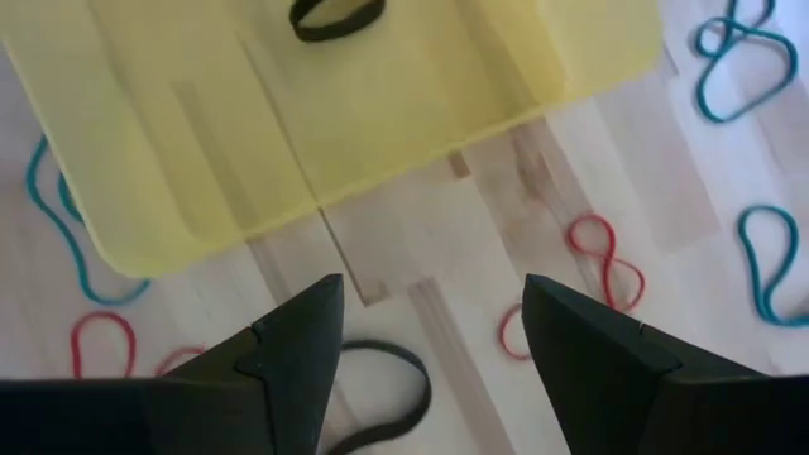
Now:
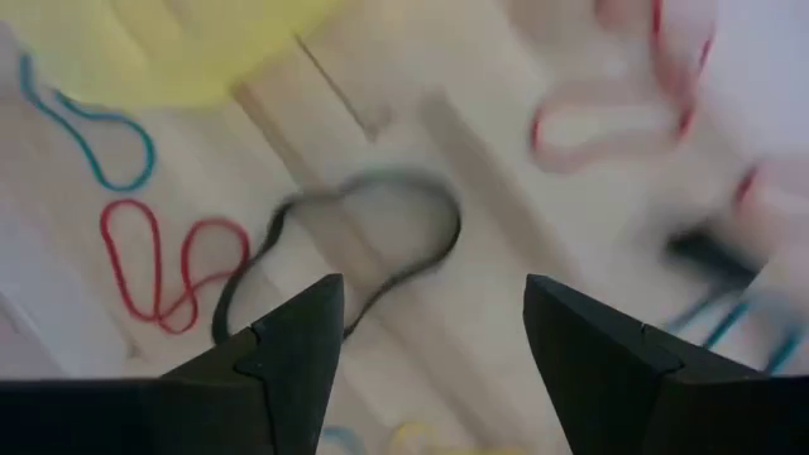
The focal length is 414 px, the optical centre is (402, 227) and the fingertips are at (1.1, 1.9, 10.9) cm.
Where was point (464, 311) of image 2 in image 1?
out of view
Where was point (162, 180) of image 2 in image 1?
[153, 302]
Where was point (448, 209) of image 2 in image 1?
[418, 373]
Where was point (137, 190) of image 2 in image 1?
[122, 306]
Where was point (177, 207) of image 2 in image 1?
[161, 331]
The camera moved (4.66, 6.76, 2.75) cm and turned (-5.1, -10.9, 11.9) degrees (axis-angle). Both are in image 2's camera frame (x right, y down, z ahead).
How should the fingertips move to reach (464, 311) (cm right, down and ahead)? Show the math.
Match in image 1: out of view, so can't triangulate
Depth by eye ~ 21.3 cm
Right of the camera = (x - centre x) * depth / focal length = (464 - 402) * 21.3 / 414 = 3.2 cm
Down from the camera = (y - centre y) * depth / focal length = (311 - 227) * 21.3 / 414 = 4.3 cm
Offset = (right, down, depth) - fingertips = (3.2, 4.3, 21.3) - (1.1, 1.9, 10.9) = (2.1, 2.4, 10.4) cm
Between the fingers? no
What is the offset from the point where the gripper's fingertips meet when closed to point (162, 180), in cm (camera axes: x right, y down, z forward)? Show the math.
Match in image 1: (153, 302)
Lens distortion: small
Corrected for the turn = (153, 302) rotated by (5.1, 10.9, -11.9) degrees = (267, 297)
Parallax in y = 297 - 180 = 117 px
Pixels from centre = 297 - 227 = 70 px
Depth = (focal length * move down - pixels from centre * move ahead) / parallax = (414 * 6.76 - 70 * 2.75) / 117 = (2798.64 - 192.5) / 117 = 2606.14 / 117 = 22.3 cm
Right of the camera ~ -13.1 cm
Down from the camera ~ -2.6 cm
Offset = (right, down, depth) - fingertips = (-13.1, -2.6, 22.3) - (1.1, 1.9, 10.9) = (-14.2, -4.5, 11.4) cm
Between the fingers? no
